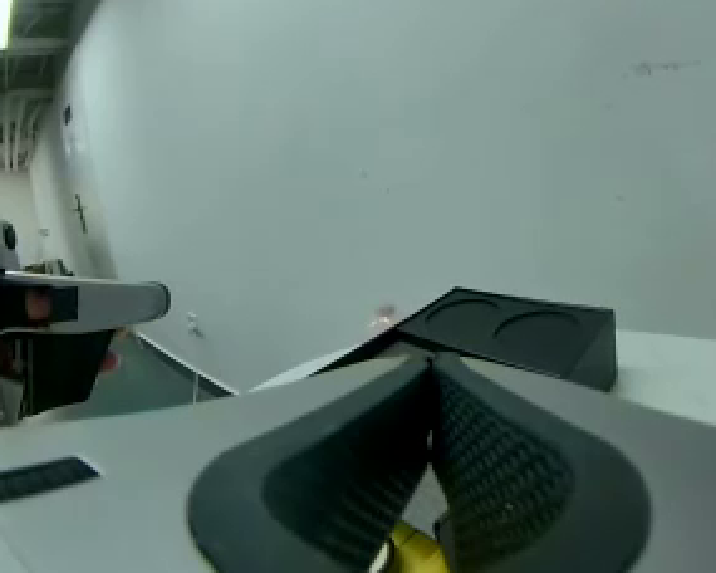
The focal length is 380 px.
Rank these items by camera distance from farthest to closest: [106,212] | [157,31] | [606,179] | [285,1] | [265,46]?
1. [106,212]
2. [157,31]
3. [265,46]
4. [285,1]
5. [606,179]

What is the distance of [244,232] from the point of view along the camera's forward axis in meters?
1.217

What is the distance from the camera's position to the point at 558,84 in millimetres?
462

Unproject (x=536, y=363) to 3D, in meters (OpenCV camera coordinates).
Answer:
(0.139, 0.067, 0.291)

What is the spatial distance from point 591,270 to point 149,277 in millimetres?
2211

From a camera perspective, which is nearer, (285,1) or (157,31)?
(285,1)

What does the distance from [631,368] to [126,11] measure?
2.269m

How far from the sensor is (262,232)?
1145mm

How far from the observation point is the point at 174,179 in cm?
148.1

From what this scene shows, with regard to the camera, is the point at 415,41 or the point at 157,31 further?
the point at 157,31

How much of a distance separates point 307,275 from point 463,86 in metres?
0.664

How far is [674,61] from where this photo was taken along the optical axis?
0.339 m

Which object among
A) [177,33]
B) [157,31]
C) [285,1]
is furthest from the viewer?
[157,31]

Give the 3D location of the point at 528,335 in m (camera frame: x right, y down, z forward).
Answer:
(0.152, 0.050, 0.331)

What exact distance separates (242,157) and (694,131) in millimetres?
1104

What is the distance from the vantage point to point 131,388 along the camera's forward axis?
7.579ft

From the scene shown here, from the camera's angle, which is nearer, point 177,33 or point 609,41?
point 609,41

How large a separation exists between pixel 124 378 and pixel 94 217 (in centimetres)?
129.3

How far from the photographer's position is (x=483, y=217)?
647 millimetres

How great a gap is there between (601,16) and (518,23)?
134 mm

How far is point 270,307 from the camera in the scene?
127.4cm

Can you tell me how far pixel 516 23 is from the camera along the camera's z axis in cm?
46.0

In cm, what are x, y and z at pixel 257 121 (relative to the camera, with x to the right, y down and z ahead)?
(-29.0, -43.3, 98.0)
